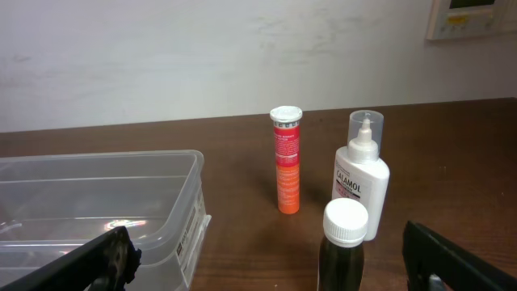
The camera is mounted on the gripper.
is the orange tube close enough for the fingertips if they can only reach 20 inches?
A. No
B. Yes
B
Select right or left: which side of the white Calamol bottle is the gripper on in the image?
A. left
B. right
A
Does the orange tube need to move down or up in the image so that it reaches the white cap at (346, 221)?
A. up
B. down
B
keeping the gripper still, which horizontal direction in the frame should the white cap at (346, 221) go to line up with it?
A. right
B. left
B
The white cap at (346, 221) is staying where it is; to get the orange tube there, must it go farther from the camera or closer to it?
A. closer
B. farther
A
